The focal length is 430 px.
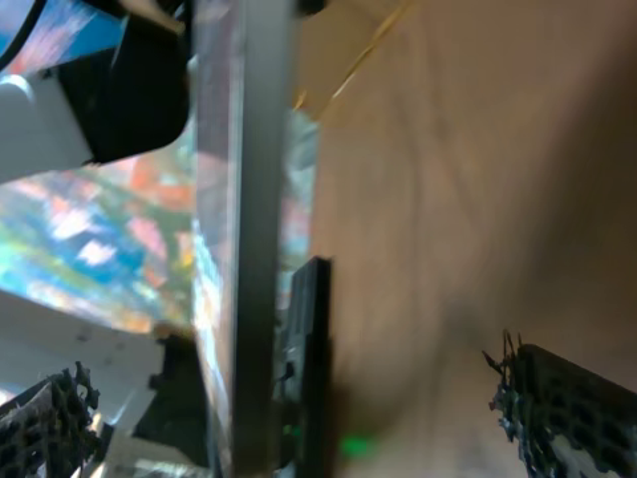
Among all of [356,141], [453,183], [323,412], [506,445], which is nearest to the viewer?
[506,445]

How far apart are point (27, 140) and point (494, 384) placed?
30.5cm

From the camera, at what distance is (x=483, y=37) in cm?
42.4

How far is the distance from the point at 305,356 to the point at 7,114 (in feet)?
1.09

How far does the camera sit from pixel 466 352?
30.1 cm

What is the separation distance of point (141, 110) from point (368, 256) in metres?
0.29

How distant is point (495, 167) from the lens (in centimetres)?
34.4

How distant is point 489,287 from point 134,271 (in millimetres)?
1258

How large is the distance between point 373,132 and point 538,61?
9.13 inches

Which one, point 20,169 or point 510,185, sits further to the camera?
point 510,185

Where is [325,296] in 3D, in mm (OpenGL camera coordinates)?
(7, -66, -498)

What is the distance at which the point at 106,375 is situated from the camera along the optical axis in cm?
31.2

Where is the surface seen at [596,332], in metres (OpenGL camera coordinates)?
(0.142, -0.048, -0.235)

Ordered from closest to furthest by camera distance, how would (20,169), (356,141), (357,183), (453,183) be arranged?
1. (20,169)
2. (453,183)
3. (357,183)
4. (356,141)

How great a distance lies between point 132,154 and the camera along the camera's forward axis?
23.1cm

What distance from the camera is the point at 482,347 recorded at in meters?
0.29

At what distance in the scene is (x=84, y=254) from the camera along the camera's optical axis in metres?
1.29

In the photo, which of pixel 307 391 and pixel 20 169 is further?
pixel 307 391

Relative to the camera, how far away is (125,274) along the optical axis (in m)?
1.36

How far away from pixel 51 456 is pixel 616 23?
1.240 ft

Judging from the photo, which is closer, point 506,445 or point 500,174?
point 506,445

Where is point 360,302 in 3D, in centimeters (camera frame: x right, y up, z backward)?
(4.1, -6.3, -44.0)

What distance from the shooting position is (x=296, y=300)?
0.52 meters
